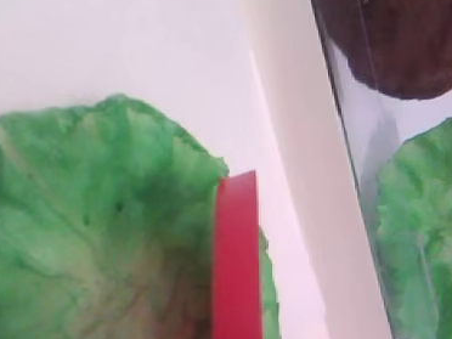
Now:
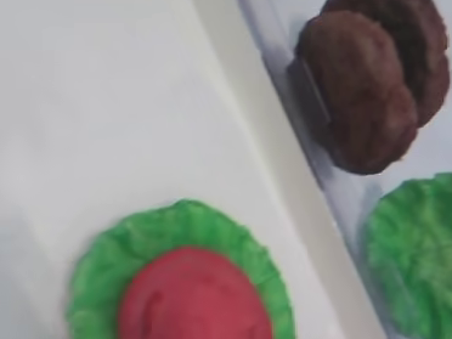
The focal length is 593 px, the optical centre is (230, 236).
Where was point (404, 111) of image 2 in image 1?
out of view
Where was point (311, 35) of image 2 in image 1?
out of view
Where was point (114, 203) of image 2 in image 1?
out of view
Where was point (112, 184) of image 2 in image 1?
out of view
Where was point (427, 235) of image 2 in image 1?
out of view
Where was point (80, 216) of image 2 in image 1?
out of view
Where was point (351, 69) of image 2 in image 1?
out of view
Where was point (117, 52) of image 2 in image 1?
out of view
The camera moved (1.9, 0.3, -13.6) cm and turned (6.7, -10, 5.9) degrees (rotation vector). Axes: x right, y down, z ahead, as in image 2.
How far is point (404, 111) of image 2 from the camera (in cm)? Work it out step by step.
Same point in image 1: out of view, so can't triangulate
Estimated depth: about 29.5 cm
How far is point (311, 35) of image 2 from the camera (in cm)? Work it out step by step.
Same point in image 1: out of view, so can't triangulate
Estimated depth: about 32.2 cm
